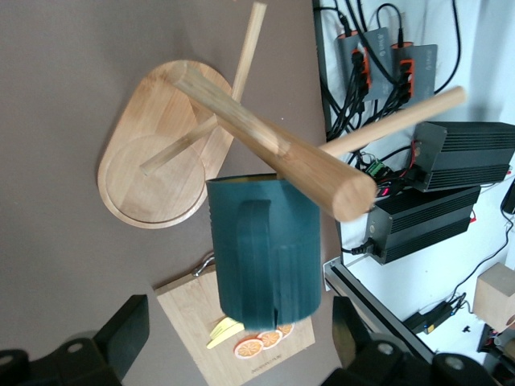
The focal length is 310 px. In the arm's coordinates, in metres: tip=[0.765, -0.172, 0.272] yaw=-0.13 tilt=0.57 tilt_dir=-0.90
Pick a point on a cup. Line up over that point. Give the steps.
Cup: pixel (265, 257)
Going straight down, the gripper lands at: (157, 157)
Error right in the image: about 0.027 m
Error up in the image: about 0.011 m (as if seen from straight overhead; perspective puts the point's pixel below the landing spot)
Image right, in the arm's axes = (cos(yaw), sin(yaw)) = (cos(-0.13), sin(-0.13)) = (0.992, -0.130)
Image up, in the arm's axes = (-sin(yaw), cos(yaw)) = (0.130, 0.992)
Move = error right * image right + error up * image up = 0.027 * (0.992, -0.130) + 0.011 * (0.130, 0.992) = (0.028, 0.007) m
Target = tip + move = (0.765, -0.172) + (0.028, 0.007) = (0.793, -0.165) m
Distance to move = sqrt(0.028^2 + 0.007^2) = 0.029 m
Lined up already (within 0.02 m)? 0.029 >= 0.02, so no
